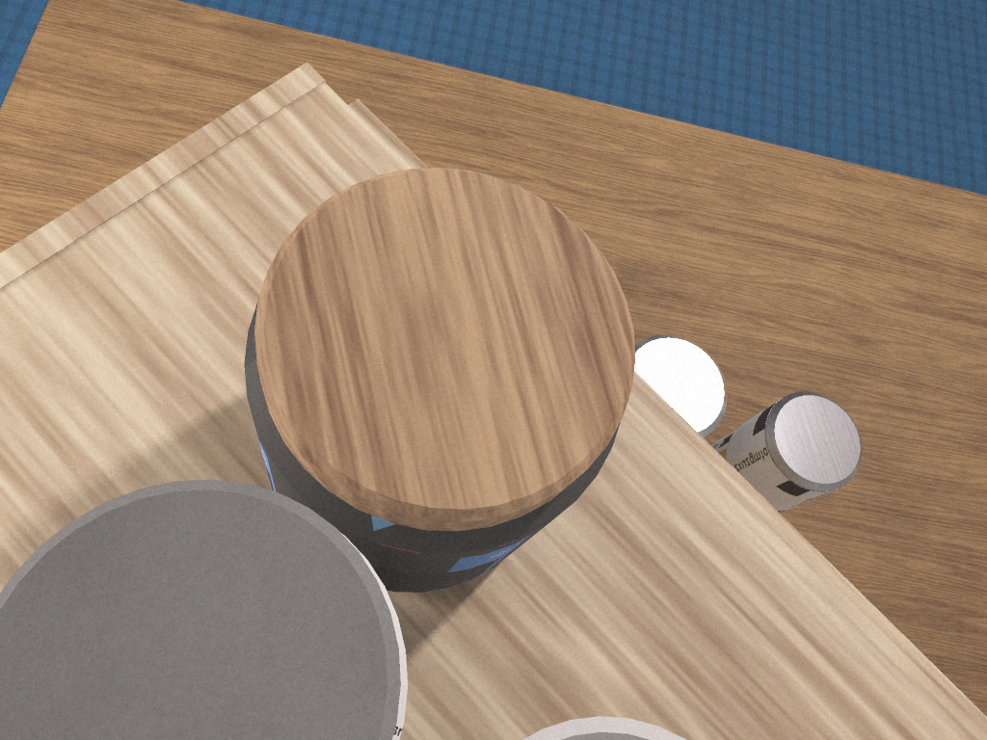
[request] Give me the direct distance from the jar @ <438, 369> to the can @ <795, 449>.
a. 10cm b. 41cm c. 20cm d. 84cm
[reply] b. 41cm
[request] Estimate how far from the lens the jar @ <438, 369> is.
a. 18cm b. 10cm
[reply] a. 18cm
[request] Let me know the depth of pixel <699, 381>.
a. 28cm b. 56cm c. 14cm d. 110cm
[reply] b. 56cm
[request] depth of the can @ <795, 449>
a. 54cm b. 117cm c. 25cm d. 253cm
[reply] a. 54cm
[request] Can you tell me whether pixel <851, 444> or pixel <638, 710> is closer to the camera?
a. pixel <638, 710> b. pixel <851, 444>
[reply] a. pixel <638, 710>
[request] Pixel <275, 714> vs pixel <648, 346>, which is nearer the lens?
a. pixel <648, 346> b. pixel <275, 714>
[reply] b. pixel <275, 714>
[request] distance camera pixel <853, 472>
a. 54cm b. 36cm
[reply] a. 54cm
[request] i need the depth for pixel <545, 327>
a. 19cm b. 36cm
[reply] a. 19cm
